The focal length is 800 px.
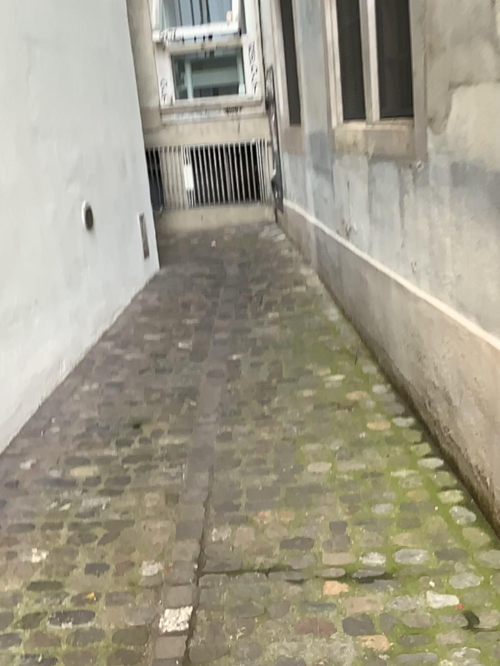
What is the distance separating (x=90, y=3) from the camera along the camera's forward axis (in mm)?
4862

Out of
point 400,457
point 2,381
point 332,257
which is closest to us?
point 400,457

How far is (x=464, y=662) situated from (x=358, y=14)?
2966 mm

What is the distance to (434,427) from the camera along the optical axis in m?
3.05

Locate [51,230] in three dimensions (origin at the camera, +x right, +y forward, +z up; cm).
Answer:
(-97, 395, 50)

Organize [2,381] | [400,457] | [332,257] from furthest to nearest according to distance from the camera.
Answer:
[332,257]
[2,381]
[400,457]

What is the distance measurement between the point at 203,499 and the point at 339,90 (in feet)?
8.05

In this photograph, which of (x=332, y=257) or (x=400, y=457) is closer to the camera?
(x=400, y=457)

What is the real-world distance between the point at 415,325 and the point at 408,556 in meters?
1.00

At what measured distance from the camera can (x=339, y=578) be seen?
2.31 meters

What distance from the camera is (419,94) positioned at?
280 cm

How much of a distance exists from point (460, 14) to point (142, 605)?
1894 millimetres

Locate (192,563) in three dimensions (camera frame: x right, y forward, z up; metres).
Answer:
(-0.17, 2.45, -0.69)

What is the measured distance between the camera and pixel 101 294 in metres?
4.68

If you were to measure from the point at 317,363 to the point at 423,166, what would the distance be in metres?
1.31

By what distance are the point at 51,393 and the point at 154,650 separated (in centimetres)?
187

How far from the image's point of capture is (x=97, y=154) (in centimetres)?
479

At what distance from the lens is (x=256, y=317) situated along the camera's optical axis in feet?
15.0

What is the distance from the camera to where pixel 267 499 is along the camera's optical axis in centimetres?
275

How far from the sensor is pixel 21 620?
2.25m

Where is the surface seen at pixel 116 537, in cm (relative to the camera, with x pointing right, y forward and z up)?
(-43, 261, -65)

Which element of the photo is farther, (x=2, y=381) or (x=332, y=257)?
(x=332, y=257)
